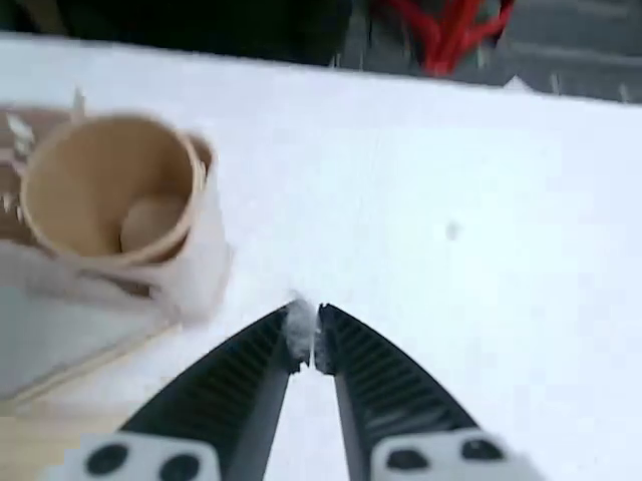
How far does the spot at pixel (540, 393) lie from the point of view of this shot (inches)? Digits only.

14.1

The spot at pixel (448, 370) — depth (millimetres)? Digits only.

354

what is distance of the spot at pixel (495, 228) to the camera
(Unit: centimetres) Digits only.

39.9

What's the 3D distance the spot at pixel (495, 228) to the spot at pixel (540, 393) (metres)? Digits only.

0.139

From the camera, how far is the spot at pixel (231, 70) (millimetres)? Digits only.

417

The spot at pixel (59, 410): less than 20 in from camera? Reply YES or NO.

YES

